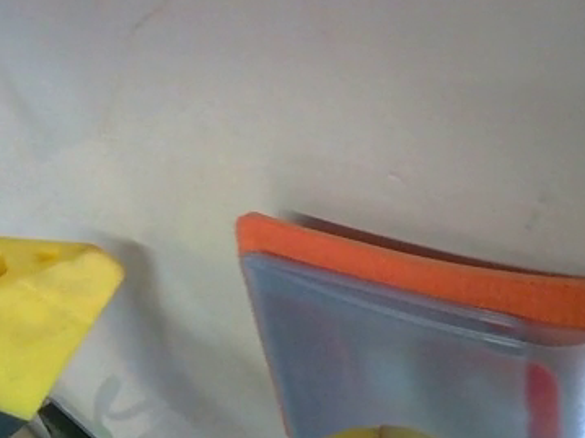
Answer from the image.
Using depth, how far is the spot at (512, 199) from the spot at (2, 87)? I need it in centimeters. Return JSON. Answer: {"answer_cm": 18.4}
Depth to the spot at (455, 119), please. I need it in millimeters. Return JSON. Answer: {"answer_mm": 85}
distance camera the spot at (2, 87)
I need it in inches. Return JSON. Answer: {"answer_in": 8.5}
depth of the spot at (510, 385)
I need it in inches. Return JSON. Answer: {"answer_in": 3.5}
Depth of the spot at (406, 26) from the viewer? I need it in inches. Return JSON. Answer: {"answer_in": 3.3}
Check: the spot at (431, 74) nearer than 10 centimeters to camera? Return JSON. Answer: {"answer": true}
